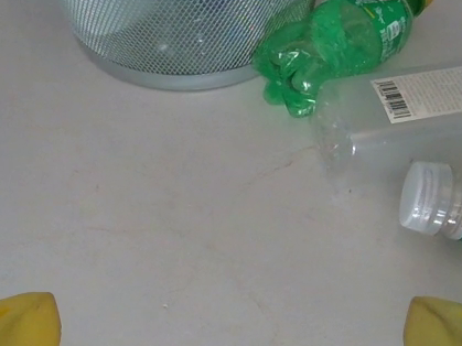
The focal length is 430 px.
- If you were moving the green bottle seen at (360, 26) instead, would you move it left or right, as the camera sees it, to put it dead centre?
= left
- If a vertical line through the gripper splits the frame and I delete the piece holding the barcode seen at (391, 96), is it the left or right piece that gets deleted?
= right
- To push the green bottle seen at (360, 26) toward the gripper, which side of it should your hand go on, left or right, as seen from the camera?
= right
